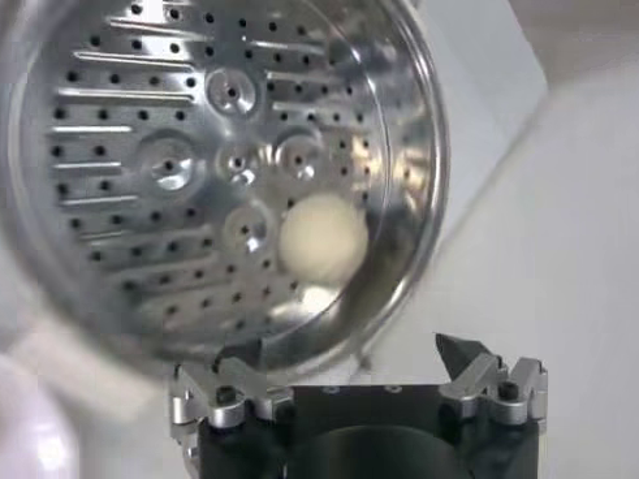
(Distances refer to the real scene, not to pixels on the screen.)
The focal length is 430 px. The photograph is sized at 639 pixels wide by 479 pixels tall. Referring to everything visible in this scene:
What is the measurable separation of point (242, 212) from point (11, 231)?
5.75 inches

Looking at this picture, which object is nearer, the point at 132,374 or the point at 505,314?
the point at 132,374

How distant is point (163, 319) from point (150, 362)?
5.4 cm

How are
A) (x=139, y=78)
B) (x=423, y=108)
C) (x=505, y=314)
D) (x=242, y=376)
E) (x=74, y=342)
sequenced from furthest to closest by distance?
(x=505, y=314)
(x=423, y=108)
(x=139, y=78)
(x=74, y=342)
(x=242, y=376)

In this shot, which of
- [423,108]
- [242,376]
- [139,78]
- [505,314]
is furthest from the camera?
[505,314]

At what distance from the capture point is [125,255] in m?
0.296

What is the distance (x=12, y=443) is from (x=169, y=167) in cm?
29.8

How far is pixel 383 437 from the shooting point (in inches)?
5.16

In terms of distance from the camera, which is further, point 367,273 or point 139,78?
point 367,273

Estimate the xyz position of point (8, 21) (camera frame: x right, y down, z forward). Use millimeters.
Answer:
(-147, -103, 208)

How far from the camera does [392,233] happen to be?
1.216ft

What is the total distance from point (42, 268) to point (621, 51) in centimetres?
86.1

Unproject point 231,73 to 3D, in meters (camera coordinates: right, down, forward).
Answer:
(-0.065, -0.123, 0.322)

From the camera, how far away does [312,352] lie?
1.039 ft

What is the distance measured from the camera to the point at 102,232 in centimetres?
28.8

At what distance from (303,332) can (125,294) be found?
13.4cm

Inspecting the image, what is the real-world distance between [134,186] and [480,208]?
505 millimetres

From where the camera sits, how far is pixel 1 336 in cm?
38.5

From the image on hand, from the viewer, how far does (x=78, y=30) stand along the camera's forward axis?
10.64 inches

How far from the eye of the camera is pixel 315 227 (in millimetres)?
340

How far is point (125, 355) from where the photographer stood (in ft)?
0.828

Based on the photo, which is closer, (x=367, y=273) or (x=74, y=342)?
(x=74, y=342)

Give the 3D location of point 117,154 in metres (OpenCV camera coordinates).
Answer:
(-0.134, -0.056, 0.289)
